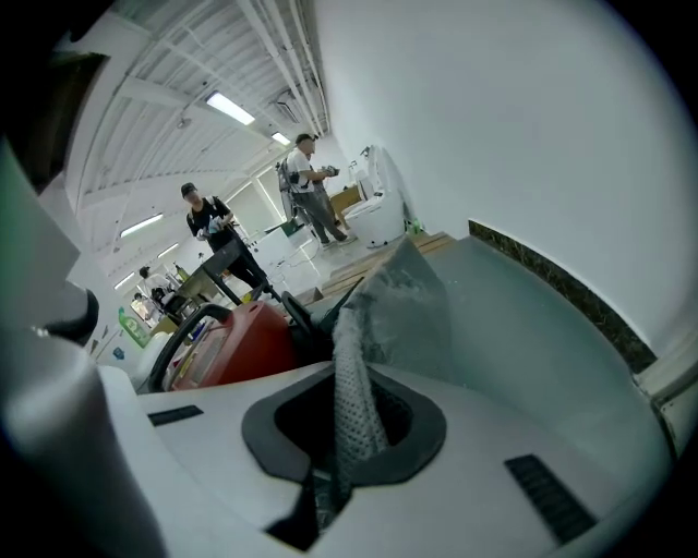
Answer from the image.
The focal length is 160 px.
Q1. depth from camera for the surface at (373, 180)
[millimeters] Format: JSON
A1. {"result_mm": 1730}

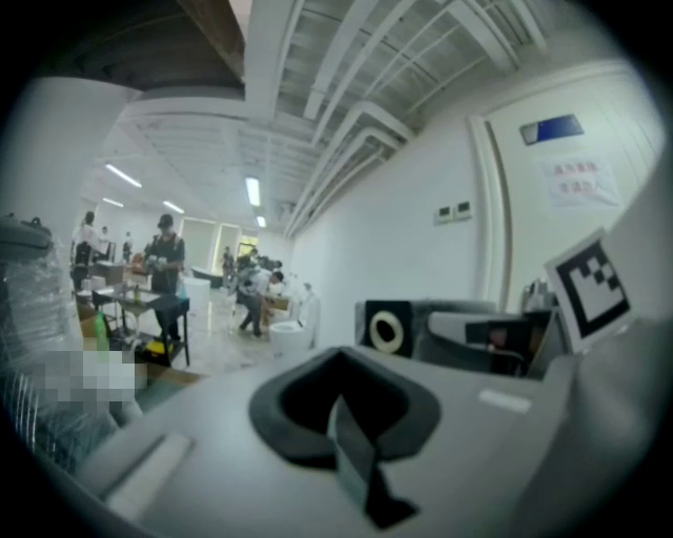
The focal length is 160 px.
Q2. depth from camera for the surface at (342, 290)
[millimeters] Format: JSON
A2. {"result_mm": 1715}

